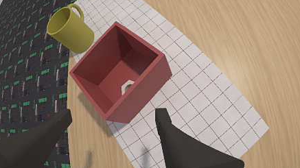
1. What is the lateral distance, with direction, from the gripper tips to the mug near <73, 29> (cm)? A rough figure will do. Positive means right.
-11
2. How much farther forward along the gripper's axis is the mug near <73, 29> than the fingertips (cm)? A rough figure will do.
20
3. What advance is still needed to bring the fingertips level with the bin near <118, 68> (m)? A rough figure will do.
0.19
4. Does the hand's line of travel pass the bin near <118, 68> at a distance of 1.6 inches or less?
yep
